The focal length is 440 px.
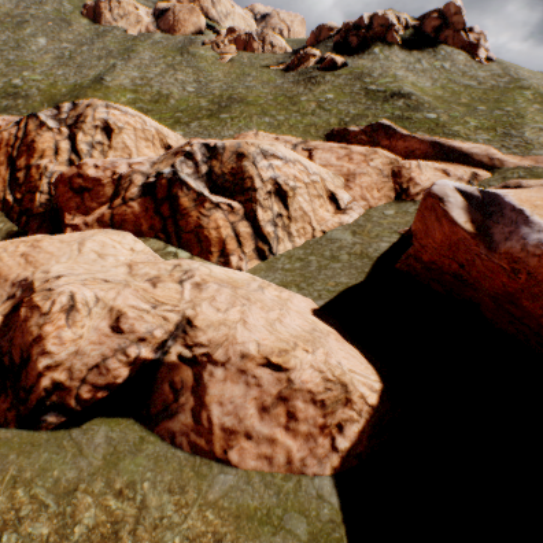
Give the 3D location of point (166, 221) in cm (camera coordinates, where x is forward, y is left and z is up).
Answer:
(2571, 619, 298)

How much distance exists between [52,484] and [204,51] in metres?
75.7

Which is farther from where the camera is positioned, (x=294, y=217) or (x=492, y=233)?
(x=294, y=217)

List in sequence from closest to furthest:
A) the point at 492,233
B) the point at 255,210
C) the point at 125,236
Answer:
the point at 492,233 < the point at 125,236 < the point at 255,210

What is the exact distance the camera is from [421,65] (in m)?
64.0

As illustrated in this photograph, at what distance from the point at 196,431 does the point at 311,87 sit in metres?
55.2

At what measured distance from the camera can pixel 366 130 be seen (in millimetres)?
41513

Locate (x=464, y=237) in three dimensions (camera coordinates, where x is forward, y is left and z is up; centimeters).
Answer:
(1779, -779, 138)

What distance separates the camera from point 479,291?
18863mm

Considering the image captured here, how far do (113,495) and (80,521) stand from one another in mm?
1070

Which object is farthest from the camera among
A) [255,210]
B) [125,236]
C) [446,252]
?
[255,210]

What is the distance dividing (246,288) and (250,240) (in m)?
6.53

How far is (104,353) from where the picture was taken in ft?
52.5

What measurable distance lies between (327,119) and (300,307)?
35.7 m

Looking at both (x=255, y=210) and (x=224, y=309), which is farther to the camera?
(x=255, y=210)

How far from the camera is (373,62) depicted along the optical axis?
210ft

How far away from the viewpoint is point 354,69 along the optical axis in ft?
206

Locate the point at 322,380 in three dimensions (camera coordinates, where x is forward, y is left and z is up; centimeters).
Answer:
(1517, -175, -371)

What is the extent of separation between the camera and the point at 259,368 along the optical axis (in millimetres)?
15596

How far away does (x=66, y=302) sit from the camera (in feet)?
54.3

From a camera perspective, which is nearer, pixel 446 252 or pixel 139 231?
pixel 446 252

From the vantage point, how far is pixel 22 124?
35.2 metres

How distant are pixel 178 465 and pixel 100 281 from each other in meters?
8.16
